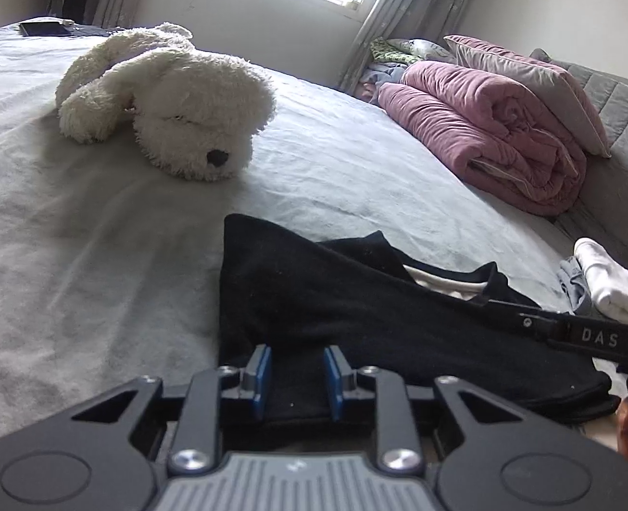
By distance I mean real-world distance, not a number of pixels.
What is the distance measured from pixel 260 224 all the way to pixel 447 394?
164mm

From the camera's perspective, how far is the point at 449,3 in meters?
1.834

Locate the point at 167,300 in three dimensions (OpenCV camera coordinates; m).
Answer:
(-0.075, 0.023, 0.172)

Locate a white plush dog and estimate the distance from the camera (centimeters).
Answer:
[185, 109], 26.1 centimeters

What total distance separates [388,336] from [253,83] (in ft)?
0.756

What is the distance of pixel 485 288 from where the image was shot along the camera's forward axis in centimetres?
31.8

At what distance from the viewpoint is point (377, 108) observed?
128.6cm

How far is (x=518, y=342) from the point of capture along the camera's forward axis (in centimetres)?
26.6

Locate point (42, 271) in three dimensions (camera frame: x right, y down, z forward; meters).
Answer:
(-0.140, 0.007, 0.147)

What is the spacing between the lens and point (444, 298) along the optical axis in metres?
0.258

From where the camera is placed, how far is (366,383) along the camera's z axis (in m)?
0.103

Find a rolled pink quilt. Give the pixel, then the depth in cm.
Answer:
(493, 133), 79.7 cm

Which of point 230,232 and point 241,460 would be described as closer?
point 241,460

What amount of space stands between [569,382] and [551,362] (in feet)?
0.085

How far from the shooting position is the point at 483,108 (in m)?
0.770

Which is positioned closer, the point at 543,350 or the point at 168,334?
the point at 168,334

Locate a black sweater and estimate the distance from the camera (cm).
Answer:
[349,307], 20.3 cm

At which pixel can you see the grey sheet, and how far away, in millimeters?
[36,244], 159 millimeters

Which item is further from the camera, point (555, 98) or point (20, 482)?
point (555, 98)

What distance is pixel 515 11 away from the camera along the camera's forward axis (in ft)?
4.763

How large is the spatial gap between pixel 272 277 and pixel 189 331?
0.054 meters
